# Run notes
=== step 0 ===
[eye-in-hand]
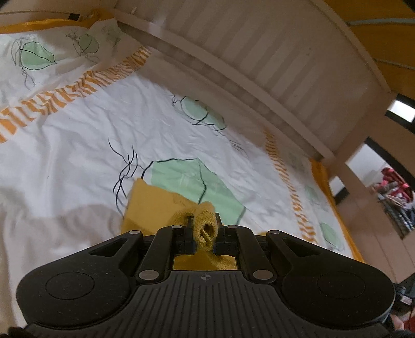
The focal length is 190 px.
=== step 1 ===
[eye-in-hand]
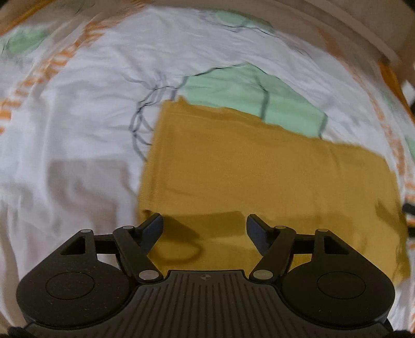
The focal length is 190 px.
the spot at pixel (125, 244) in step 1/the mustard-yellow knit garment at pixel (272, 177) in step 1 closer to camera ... spot at pixel (125, 244) in step 1
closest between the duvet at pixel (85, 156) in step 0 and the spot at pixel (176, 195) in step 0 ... duvet at pixel (85, 156) in step 0
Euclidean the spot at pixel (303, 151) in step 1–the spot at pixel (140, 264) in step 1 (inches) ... 9.0
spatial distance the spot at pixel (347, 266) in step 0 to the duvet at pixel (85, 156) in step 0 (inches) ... 14.1
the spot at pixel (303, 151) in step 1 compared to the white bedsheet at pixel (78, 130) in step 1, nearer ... white bedsheet at pixel (78, 130) in step 1
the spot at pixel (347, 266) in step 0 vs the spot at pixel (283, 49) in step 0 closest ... spot at pixel (347, 266) in step 0
